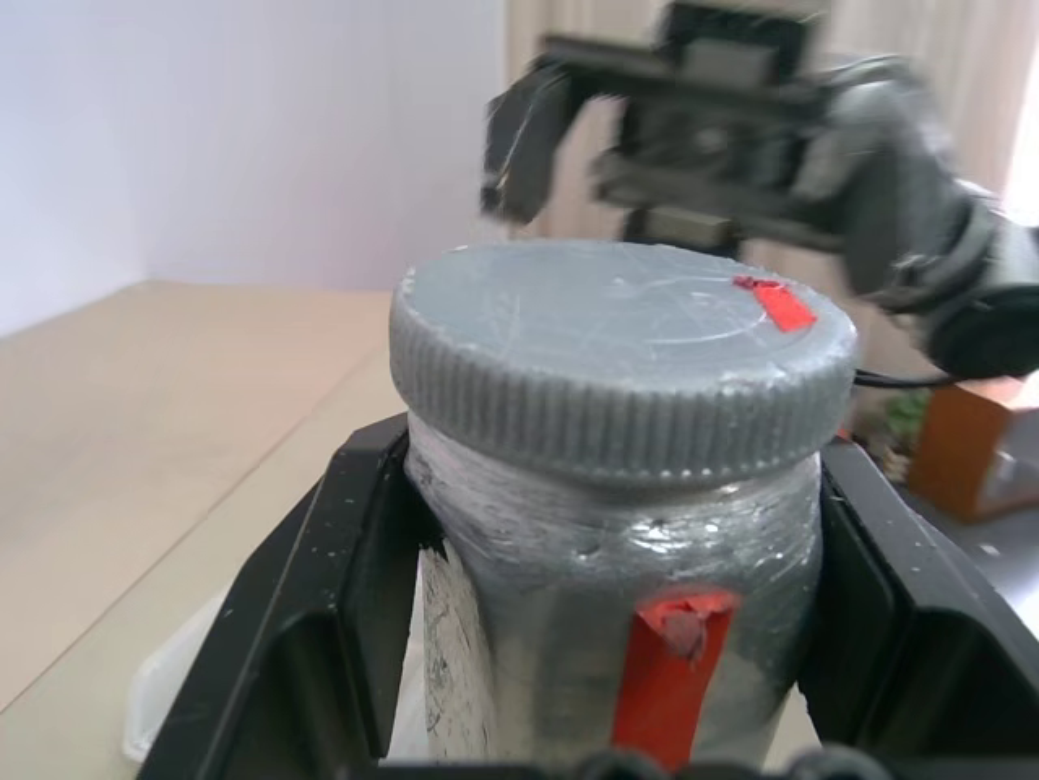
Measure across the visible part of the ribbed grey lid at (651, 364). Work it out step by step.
True size ~ 4.6 cm
Edge pixels: (390, 345), (852, 379)
Size in the image = sqrt((852 - 390)**2 + (379 - 345)**2) = 463 px
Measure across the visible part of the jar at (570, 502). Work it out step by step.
True size ~ 4.1 cm
Edge pixels: (426, 501), (817, 504)
Size in the image = sqrt((817 - 426)**2 + (504 - 501)**2) = 391 px
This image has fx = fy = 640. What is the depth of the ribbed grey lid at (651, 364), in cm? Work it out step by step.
Depth = focal length * true size / size in the image = 640 * 4.6 / 463 = 6.4 cm
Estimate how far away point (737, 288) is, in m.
0.076
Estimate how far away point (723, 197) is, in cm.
15.9
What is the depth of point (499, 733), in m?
0.078
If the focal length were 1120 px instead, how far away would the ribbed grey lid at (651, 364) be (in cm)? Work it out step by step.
Depth = focal length * true size / size in the image = 1120 * 4.6 / 463 = 11.1 cm
